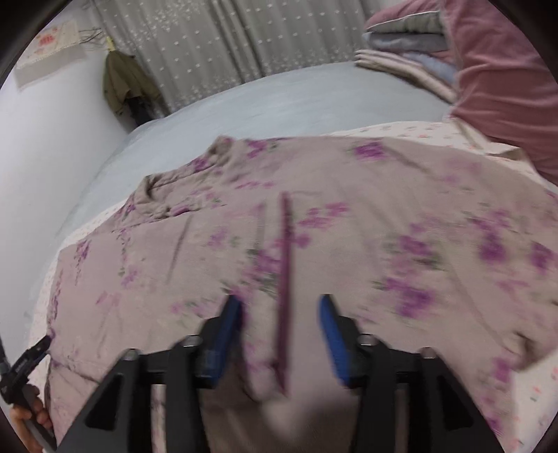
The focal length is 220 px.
What's the camera's distance to the dark pink hem at pixel (284, 279) (meters)?

approx. 0.117 meters

Is the surface at (279, 129) less than 0.58 meters from the camera?

yes

Who's farther from the camera here, the surface at (191, 363) or the garment at pixel (349, 237)?

the garment at pixel (349, 237)

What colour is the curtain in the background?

The curtain is grey.

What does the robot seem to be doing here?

It seems to be folding or spreading out a piece of floral fabric.

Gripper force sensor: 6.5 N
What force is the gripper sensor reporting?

The gripper force sensor is reporting 6.5 N.

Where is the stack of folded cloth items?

The stack is on the bed, towards the back.

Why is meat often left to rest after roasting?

Resting lets the juices settle back through the meat, so less is lost when it is cut.

